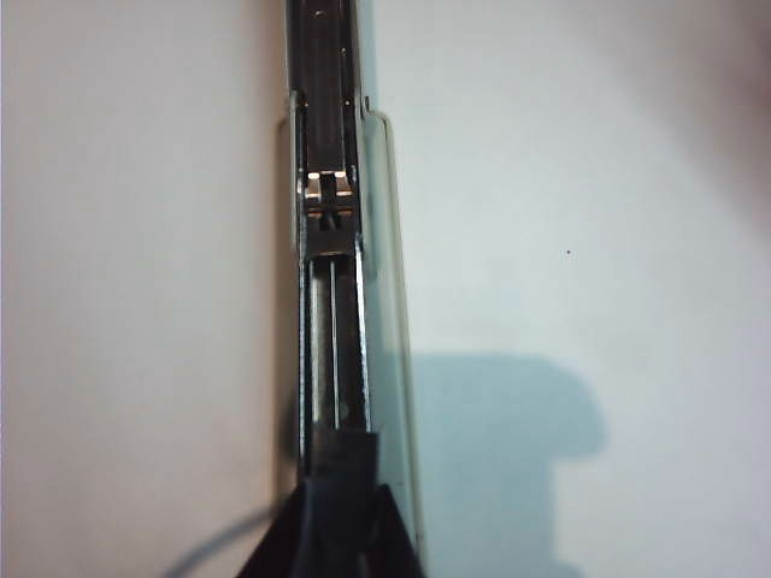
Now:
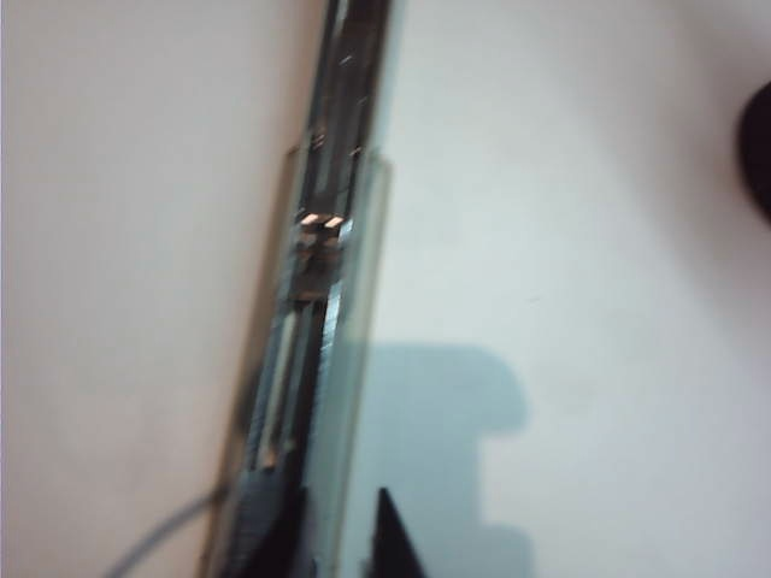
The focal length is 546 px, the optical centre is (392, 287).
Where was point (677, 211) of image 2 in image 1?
[726, 143]
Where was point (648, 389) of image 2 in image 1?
[711, 339]
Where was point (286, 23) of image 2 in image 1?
out of view
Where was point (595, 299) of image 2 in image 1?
[640, 245]
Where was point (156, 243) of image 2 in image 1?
[163, 223]
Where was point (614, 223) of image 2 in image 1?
[655, 162]
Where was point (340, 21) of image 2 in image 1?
out of view
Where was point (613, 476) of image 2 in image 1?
[678, 438]
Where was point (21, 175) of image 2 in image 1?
[28, 166]
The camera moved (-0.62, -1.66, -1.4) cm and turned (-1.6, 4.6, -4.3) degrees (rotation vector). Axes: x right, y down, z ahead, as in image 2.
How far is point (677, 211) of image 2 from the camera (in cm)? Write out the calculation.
Match in image 1: (726, 143)
Lens distortion: small
With the camera's turn undone = (726, 143) rotated by (1.6, -4.6, 4.3) degrees = (680, 156)
Parallax in y = 156 - 211 = -55 px
Pixels from centre = 156 - 287 = -131 px
Depth = (focal length × move down - pixels from centre × move ahead) / parallax = (546 × (-1.66) - (-131) × (-1.4)) / (-55) = (-906.36 - 183.4) / (-55) = -1089.76 / (-55) = 19.8 cm
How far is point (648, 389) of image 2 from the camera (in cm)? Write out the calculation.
Match in image 1: (711, 339)
Lens distortion: small
With the camera's turn undone = (711, 339) rotated by (1.6, -4.6, 4.3) degrees = (650, 343)
Parallax in y = 343 - 389 = -46 px
Pixels from centre = 343 - 287 = 56 px
Depth = (focal length × move down - pixels from centre × move ahead) / parallax = (546 × (-1.66) - 56 × (-1.4)) / (-46) = (-906.36 - (-78.4)) / (-46) = -827.96 / (-46) = 18.0 cm
